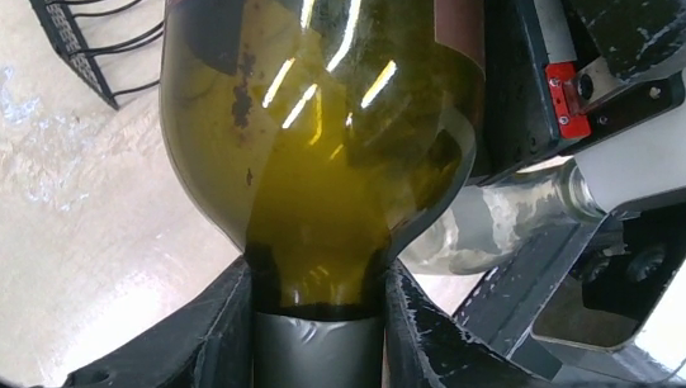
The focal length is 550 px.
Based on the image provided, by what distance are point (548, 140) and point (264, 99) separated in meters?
0.074

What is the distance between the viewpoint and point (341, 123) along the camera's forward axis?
0.333ft

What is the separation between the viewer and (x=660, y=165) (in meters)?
0.116

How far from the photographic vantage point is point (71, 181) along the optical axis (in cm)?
48.4

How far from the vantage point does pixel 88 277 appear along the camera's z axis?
476 mm

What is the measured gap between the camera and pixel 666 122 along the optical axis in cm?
11.2

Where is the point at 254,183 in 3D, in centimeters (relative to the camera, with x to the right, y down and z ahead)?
(-1.7, -0.2, 10.6)

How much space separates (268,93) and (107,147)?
17.33 inches

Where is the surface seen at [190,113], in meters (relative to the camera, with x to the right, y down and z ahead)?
(-0.030, -0.016, 0.108)

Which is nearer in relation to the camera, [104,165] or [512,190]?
[512,190]

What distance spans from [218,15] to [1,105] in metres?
0.474

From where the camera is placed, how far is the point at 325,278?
0.112 m

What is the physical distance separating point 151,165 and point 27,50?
0.155 metres

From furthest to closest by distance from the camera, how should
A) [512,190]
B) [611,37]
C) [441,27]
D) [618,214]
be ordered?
[512,190]
[618,214]
[441,27]
[611,37]

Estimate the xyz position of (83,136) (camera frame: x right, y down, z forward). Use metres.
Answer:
(-0.234, -0.052, 0.490)

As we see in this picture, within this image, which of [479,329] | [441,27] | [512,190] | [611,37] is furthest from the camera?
[479,329]

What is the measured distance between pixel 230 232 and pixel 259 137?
26 mm

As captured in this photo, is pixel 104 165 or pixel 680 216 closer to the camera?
pixel 680 216

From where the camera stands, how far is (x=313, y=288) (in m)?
0.112

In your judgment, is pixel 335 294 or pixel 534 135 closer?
pixel 335 294

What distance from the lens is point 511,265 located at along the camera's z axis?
53.9 centimetres

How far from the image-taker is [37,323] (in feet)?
1.524

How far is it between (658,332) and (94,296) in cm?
47.1
